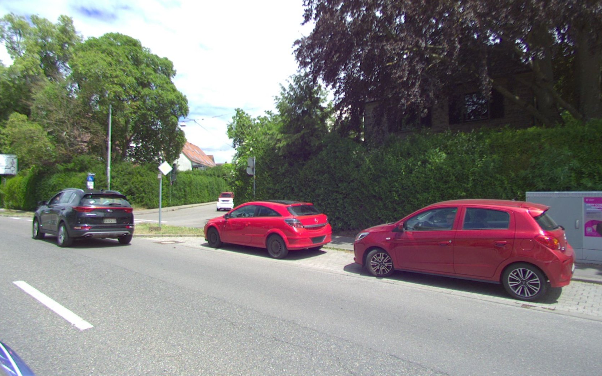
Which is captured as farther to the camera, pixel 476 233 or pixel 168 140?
pixel 168 140

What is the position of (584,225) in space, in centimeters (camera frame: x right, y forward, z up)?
(613, 786, -79)

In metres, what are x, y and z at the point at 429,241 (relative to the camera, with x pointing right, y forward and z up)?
(2.26, 6.32, -0.91)

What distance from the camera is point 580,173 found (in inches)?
329

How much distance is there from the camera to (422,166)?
36.3ft

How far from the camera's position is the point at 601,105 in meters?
11.8

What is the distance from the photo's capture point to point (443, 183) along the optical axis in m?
10.5

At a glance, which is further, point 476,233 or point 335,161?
point 335,161

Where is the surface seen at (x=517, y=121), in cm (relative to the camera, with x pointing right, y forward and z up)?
(1016, 1692, 304)

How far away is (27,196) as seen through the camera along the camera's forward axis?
33.0 m

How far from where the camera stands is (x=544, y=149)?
9.13m

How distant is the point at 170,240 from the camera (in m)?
12.6

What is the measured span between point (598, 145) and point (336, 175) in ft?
23.5

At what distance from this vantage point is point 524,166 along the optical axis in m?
9.25

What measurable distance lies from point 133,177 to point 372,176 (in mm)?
24875

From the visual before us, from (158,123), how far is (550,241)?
3207cm

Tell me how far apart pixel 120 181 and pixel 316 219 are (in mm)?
25565

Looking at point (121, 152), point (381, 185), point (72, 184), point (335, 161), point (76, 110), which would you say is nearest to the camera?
point (381, 185)

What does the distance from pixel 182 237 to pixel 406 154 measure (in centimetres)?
837

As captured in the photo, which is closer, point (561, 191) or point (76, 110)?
point (561, 191)

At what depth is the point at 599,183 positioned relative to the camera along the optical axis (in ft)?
26.4

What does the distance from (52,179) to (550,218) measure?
3507 cm

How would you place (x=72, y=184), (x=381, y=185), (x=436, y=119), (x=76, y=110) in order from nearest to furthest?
(x=381, y=185) < (x=436, y=119) < (x=72, y=184) < (x=76, y=110)
